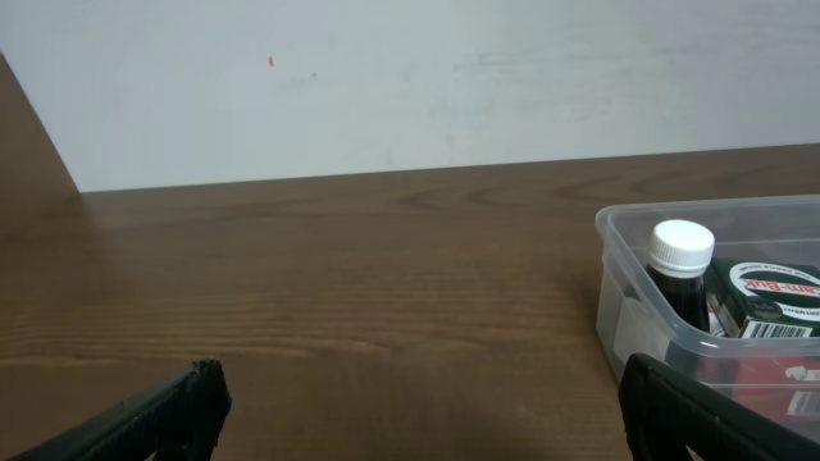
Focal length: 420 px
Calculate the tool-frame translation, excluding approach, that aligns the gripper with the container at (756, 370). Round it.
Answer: Move 0.16m right and 0.07m down.
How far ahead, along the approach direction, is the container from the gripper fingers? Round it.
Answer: 0.08m more.
